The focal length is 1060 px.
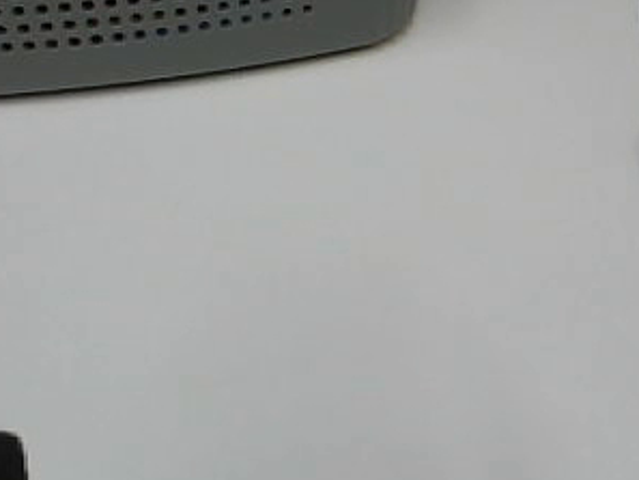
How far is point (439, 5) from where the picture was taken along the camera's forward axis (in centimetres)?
58.4

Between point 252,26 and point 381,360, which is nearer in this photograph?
point 381,360

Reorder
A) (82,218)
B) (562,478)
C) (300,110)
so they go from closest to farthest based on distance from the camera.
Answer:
1. (562,478)
2. (82,218)
3. (300,110)

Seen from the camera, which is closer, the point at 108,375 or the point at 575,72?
the point at 108,375

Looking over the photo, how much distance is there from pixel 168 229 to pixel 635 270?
0.208m

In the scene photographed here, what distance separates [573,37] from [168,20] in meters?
0.215

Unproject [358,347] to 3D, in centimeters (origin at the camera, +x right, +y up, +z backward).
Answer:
(1.6, -4.4, -43.6)

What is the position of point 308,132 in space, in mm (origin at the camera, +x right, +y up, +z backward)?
(-5, 53, -520)

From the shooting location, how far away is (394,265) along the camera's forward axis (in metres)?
0.463

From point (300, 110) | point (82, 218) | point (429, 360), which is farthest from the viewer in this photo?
point (300, 110)

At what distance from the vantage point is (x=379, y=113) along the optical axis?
0.528m

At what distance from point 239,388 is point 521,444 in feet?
0.369

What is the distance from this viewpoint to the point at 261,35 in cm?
53.0

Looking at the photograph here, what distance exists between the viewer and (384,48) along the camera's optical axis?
0.560 meters

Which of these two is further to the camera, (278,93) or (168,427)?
(278,93)

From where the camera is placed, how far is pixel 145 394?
0.424m

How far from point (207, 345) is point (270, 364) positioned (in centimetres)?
2.8

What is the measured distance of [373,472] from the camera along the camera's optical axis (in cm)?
39.9

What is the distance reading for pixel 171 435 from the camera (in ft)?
1.351

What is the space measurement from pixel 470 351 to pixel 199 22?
0.209 m

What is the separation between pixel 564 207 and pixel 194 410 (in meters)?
0.192

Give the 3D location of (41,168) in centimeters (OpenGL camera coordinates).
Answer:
(-13.0, 3.3, -50.7)

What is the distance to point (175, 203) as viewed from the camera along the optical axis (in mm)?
491
